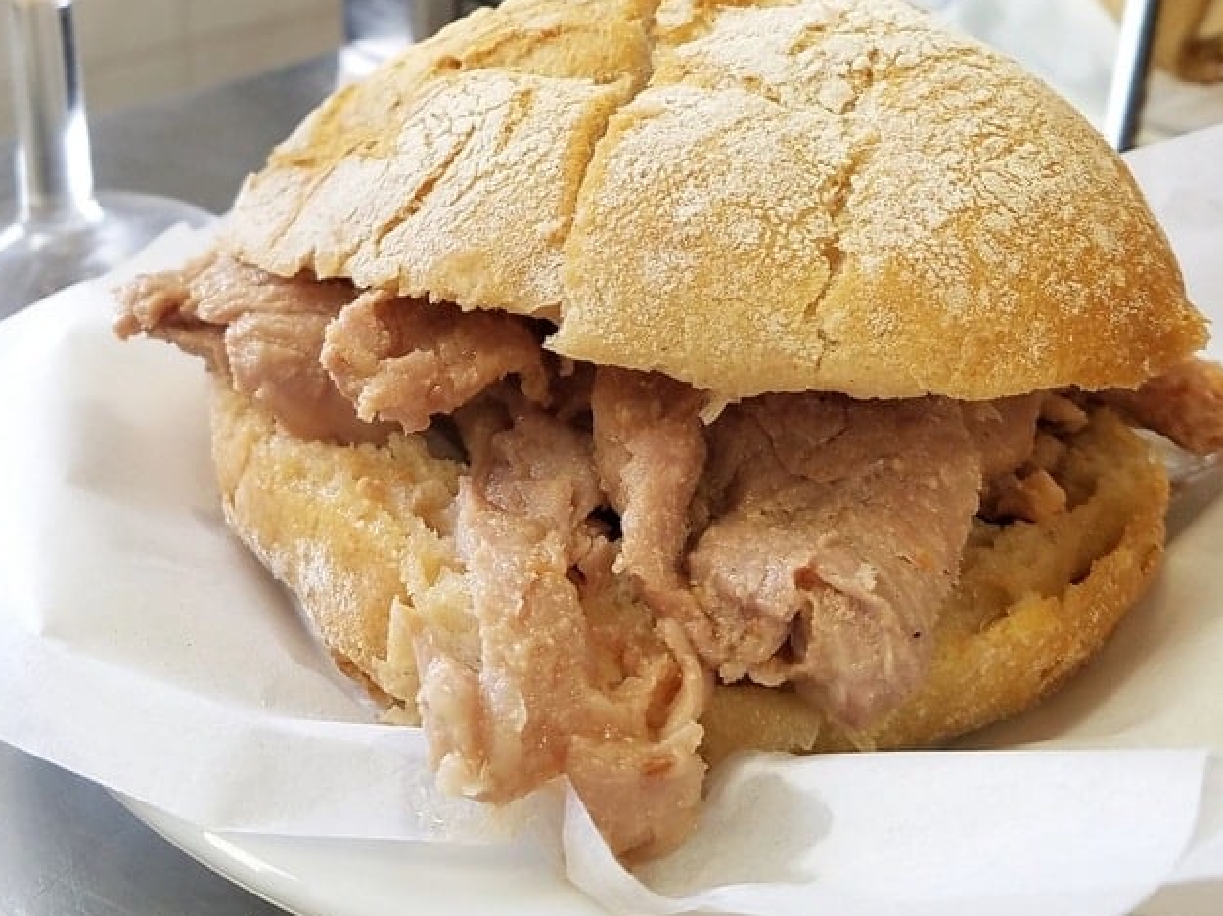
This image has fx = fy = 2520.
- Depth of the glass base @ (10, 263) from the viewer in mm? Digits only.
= 437
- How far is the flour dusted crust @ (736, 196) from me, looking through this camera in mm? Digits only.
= 305
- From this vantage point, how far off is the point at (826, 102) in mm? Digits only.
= 317
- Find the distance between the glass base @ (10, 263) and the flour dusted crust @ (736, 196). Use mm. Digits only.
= 175
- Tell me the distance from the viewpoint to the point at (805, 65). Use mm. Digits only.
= 323
